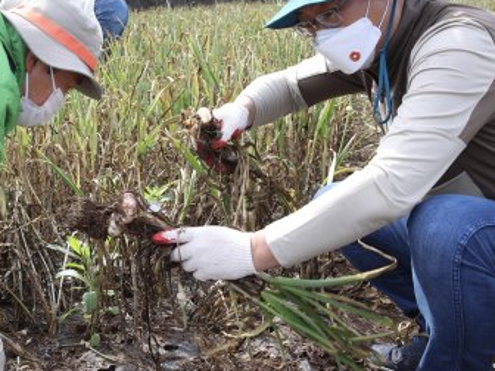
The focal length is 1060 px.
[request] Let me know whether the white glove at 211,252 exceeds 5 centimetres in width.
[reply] Yes
